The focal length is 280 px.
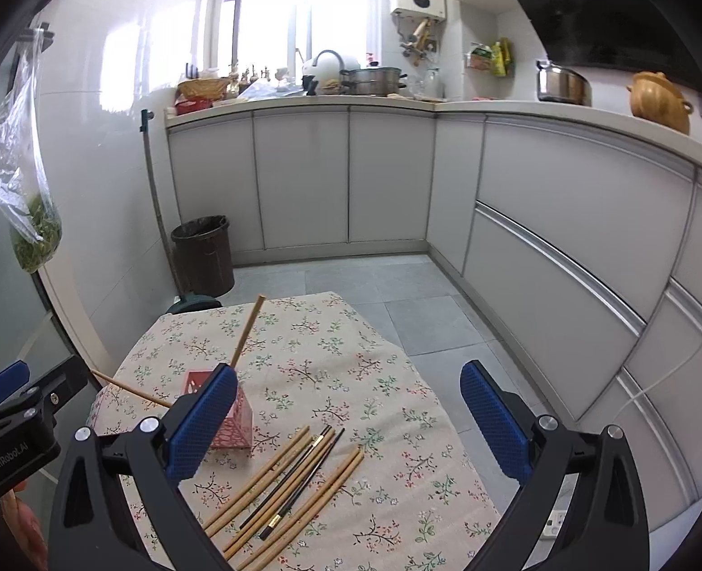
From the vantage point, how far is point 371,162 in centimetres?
114.5

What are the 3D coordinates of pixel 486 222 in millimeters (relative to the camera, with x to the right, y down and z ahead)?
(469, -220, 863)

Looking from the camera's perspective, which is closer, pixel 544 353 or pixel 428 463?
pixel 428 463

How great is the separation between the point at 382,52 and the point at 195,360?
185.7 centimetres

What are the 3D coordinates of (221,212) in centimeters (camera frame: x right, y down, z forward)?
(-59.1, -33.6, 114.2)

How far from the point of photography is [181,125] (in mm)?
886

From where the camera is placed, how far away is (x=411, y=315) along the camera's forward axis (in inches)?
39.90

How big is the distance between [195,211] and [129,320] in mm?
631

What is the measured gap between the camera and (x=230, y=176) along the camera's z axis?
106.4 cm

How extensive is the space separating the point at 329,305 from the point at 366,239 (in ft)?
2.650

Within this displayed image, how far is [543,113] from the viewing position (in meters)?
0.474

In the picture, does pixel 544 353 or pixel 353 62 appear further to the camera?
pixel 353 62

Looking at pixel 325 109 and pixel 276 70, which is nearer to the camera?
pixel 325 109

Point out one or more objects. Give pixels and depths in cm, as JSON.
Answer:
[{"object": "holder", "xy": [234, 425], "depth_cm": 28.6}, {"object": "loose chopsticks", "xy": [287, 484], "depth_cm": 27.9}]

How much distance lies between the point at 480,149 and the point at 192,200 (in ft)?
3.976

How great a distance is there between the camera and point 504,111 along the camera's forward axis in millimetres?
617

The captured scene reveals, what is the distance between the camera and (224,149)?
0.997 meters

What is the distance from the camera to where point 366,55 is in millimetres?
1298
